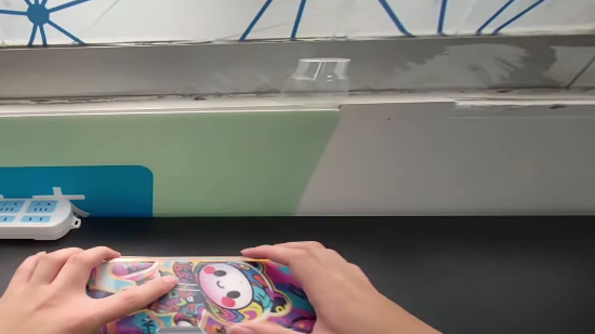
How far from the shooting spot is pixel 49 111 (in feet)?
1.03

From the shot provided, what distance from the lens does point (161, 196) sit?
40.4 centimetres

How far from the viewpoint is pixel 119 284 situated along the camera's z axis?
22.4cm

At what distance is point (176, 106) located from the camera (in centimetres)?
36.5

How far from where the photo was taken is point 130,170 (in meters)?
0.37

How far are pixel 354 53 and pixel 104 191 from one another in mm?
338

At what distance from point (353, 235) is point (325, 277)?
257 mm

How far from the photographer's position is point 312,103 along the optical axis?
41.2 cm

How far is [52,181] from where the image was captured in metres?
0.34

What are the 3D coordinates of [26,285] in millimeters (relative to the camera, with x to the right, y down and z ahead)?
(-172, 104, 175)

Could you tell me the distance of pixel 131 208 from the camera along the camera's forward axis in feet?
1.31

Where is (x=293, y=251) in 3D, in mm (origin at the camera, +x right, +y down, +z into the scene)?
(1, 82, 275)

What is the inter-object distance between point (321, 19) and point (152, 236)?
364 mm

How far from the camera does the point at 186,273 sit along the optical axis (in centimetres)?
25.5

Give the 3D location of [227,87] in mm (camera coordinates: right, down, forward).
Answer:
(-77, -122, 430)
